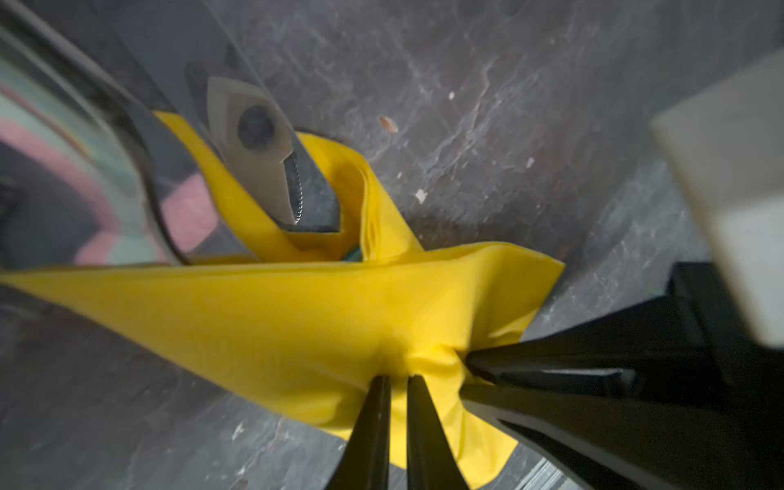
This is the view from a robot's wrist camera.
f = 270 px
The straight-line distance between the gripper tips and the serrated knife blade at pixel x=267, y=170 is 0.079m.
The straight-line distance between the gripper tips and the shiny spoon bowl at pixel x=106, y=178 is 0.095m.
